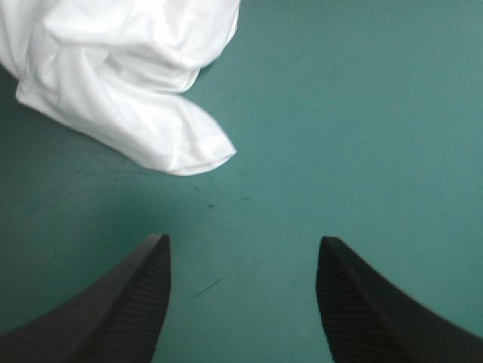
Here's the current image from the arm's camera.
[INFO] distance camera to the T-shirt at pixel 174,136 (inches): 12
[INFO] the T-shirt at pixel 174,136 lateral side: left
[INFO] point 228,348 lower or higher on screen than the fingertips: lower
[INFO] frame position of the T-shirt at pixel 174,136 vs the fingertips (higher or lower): higher
